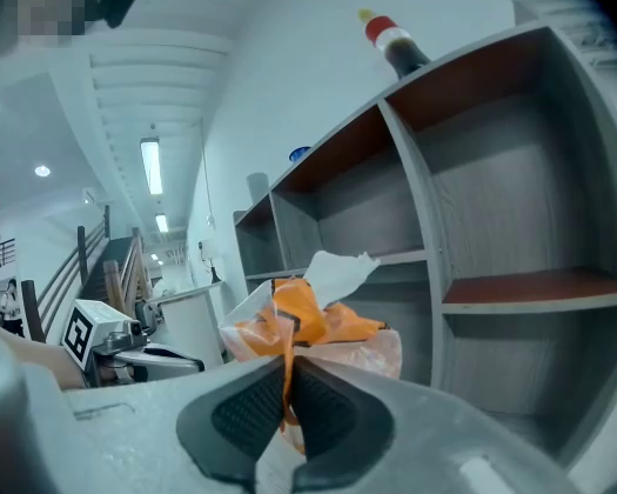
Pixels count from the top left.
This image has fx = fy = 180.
Could you work out the distance between point (364, 349) and point (228, 284)?
[a] 1.047 meters
[b] 1.471 meters
[c] 0.745 meters
[d] 2.067 meters
[b]
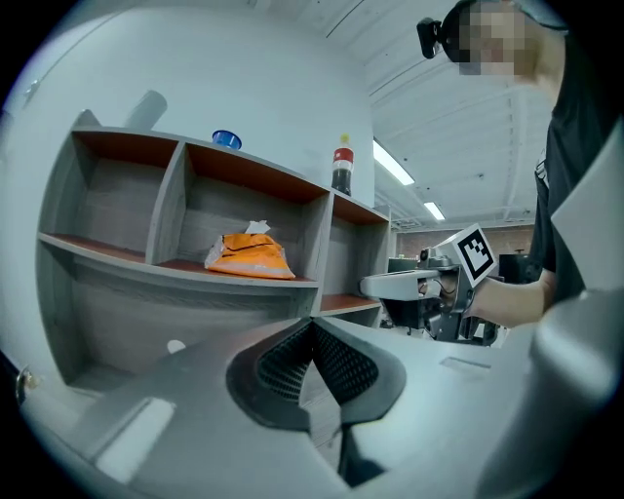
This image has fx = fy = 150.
Could you work out the distance between point (300, 157) and point (223, 209)?
[a] 0.288 meters
[b] 0.153 meters
[a]
